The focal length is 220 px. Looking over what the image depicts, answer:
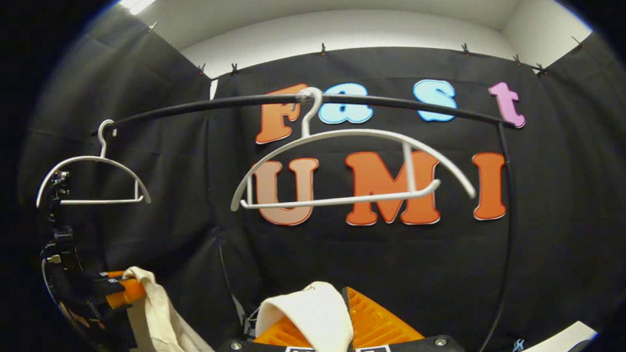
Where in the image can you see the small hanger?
(94, 176)

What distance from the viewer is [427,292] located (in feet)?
2.17

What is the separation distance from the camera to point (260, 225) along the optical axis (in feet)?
3.13

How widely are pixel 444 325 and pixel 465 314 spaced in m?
0.12

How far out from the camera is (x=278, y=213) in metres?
0.93

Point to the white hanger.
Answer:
[347,169]

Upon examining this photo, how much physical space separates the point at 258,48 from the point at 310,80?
0.91 metres

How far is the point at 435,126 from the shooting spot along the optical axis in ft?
2.67

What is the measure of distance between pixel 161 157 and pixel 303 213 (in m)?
0.74

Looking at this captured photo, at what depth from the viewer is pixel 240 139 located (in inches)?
43.06

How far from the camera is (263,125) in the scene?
3.415ft

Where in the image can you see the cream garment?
(313, 314)

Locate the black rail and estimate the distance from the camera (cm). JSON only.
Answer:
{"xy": [401, 103], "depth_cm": 33.5}

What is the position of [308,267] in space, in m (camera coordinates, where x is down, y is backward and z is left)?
(0.437, -0.843, 0.024)

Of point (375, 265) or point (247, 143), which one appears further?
point (247, 143)

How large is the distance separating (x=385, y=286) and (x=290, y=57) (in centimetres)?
143.0

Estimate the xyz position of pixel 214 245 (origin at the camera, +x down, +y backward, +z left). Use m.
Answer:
(0.371, -0.924, 0.490)

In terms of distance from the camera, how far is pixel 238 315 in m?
0.85

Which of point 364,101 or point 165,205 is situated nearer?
point 364,101

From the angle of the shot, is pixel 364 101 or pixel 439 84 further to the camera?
pixel 439 84

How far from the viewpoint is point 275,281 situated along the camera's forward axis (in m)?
0.88
